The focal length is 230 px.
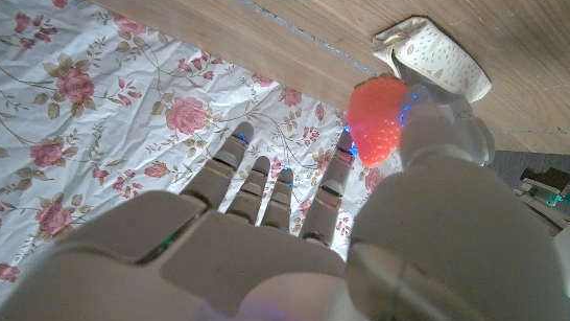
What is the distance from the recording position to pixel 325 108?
0.688 m

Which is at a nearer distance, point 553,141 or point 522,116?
point 522,116

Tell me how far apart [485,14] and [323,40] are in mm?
197

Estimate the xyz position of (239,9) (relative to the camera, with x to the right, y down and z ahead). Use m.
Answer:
(-0.063, -0.197, 0.347)

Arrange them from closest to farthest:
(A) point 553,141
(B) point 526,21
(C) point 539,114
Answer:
(B) point 526,21 < (C) point 539,114 < (A) point 553,141

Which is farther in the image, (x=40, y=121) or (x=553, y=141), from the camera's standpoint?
(x=553, y=141)

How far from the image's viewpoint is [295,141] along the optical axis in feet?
2.136

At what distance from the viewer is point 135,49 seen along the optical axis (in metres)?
0.502

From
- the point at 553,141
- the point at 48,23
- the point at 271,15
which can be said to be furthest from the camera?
the point at 553,141

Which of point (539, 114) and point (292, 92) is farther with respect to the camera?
point (292, 92)

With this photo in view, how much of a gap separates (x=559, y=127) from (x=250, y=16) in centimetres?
60.1

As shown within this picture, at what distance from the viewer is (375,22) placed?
0.942ft

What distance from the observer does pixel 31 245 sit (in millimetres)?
468

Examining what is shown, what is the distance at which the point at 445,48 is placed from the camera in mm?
270

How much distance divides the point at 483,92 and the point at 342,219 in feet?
1.530

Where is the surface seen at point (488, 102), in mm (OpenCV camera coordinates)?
(373, -97, 411)

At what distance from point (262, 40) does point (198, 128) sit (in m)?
0.250

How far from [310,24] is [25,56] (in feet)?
1.640

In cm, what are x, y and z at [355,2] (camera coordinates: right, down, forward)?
(8.0, -16.3, 26.6)

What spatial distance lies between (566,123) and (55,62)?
94.1 cm

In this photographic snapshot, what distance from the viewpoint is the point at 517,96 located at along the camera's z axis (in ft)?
1.186

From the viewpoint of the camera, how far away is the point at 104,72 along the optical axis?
48.7cm

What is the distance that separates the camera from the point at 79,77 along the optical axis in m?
0.474
